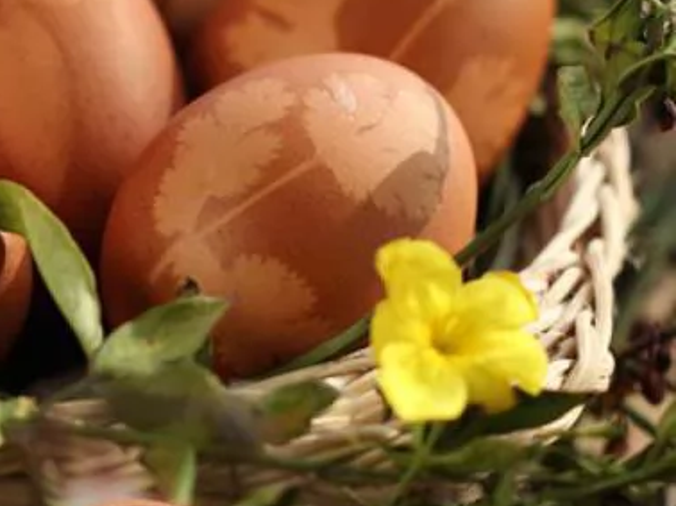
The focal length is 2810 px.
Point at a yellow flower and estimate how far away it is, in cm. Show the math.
Pixel: (451, 337)
Endpoints: (376, 261), (514, 397)
Apparent size = √((514 − 376)² + (397 − 261)²) = 194 px
Actual size ≈ 2.5 cm
Distance = focal length × actual size ÷ apparent size = 2810 × 2.5 ÷ 194 = 36.2 cm
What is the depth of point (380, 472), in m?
0.360
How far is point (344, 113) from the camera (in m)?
0.399
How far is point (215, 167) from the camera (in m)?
0.398
